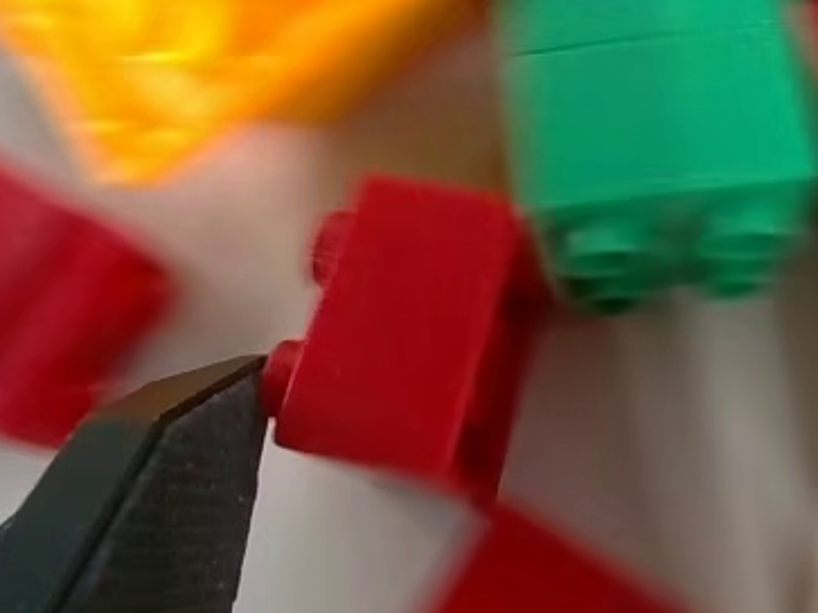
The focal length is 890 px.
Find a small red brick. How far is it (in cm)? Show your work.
Location: (402, 334)
Endpoints: (381, 466), (463, 189)
Span in pixels = √((463 − 381)² + (466 − 189)²) = 289 px
Actual span ≈ 3.1 cm
Depth = focal length × actual span / span in pixels = 890 × 3.1 / 289 = 9.5 cm
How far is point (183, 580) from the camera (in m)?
0.08
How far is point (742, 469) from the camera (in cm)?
11.5
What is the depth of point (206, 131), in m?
0.09
